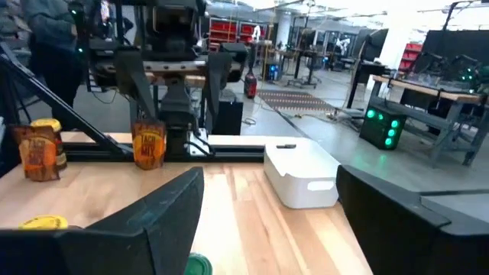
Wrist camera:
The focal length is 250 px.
If the robot visits the green-lidded jar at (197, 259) first and then the lid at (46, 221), which way does it travel between them, right or left? left
If the image's left-right axis were kept as is, which side of the lid would the green-lidded jar be on: left or right? right
